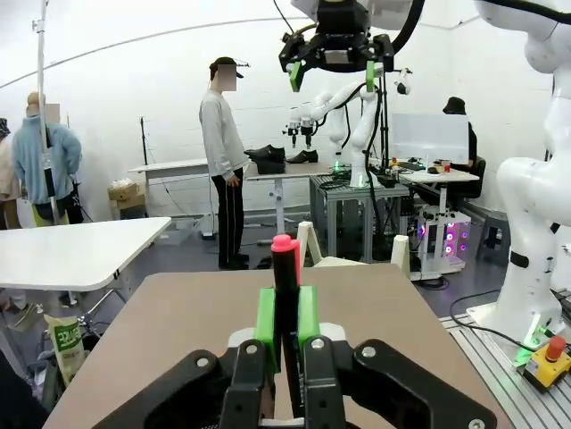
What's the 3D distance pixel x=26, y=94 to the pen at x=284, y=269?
5.319 m.

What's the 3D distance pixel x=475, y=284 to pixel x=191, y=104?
3.661 m.

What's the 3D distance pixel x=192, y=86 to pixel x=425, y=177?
2.936 m.

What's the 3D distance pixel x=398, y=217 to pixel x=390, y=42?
2.201 m.

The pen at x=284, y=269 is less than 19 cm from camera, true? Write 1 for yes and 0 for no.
1

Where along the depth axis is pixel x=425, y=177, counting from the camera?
2.266 m.

